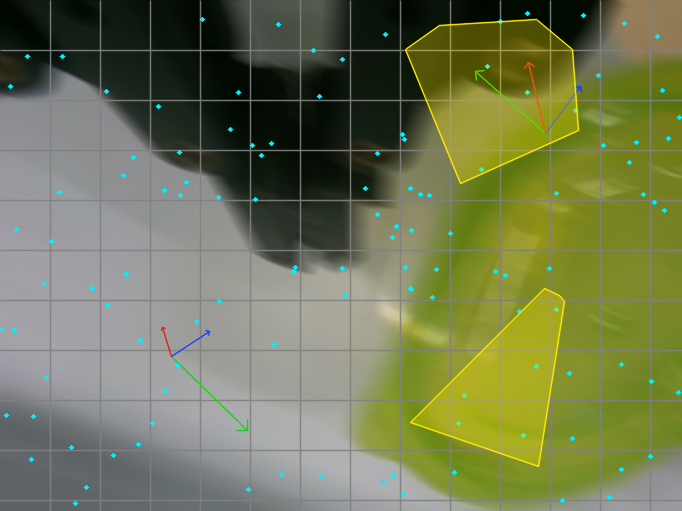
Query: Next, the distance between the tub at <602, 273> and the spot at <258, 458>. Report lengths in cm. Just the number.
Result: 14.5
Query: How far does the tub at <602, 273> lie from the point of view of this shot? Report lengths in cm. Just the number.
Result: 17.1
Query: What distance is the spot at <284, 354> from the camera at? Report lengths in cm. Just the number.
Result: 15.4
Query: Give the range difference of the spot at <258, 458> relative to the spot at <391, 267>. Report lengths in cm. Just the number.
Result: 2.6
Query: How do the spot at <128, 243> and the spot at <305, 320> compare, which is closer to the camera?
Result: spot at <128, 243>
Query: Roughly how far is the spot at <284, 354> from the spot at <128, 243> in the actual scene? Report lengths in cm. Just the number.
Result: 6.0
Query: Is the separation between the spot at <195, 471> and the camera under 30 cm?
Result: Yep.
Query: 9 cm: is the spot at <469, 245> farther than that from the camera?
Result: Yep.
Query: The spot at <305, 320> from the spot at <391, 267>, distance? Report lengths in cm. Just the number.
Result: 3.3
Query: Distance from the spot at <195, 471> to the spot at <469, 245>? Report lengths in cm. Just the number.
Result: 12.3
